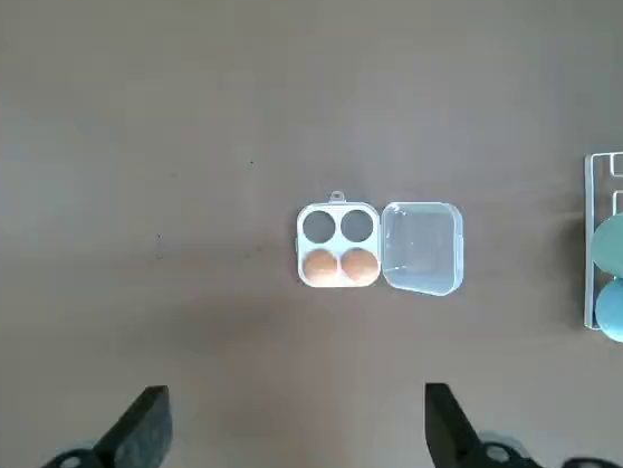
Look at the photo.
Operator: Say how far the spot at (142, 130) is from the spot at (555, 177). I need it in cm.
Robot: My estimate is 53.4 cm.
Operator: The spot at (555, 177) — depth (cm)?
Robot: The spot at (555, 177) sits about 54.3 cm away.
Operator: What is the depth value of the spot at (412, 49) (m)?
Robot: About 0.537 m.
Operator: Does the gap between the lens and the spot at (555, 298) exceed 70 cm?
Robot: Nope.
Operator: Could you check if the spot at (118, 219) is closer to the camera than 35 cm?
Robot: Nope.
